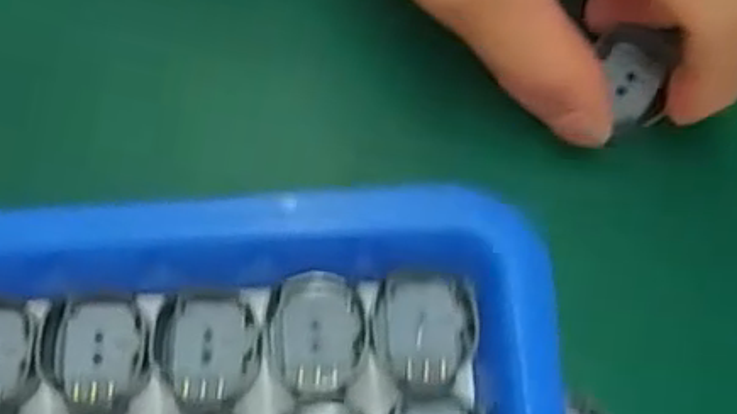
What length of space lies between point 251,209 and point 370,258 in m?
0.03

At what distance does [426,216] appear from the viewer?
226 mm

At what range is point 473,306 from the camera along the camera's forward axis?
0.23 m

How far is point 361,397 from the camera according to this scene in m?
0.23

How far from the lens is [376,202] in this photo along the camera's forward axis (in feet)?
0.74

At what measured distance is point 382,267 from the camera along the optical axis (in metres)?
0.23

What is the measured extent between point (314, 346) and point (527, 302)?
0.169ft

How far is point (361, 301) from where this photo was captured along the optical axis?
23.3cm

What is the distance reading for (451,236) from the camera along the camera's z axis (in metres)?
0.23

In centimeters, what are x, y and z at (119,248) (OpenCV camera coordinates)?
(-5.7, 1.0, 22.3)

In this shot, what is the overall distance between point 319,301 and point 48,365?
66 mm

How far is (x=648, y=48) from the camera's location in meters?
0.26

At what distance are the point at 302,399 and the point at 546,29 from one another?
102mm

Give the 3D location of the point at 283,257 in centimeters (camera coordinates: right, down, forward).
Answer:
(-2.0, 1.2, 22.8)

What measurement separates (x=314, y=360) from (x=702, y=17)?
117mm

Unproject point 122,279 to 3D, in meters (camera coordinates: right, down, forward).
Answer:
(-0.058, 0.017, 0.229)

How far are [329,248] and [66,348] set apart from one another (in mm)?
67

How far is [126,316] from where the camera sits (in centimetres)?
23.2
